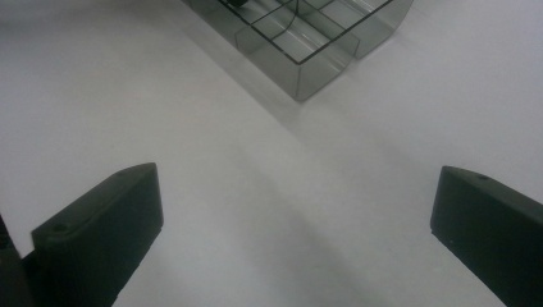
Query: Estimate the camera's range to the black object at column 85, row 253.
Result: 3 inches.
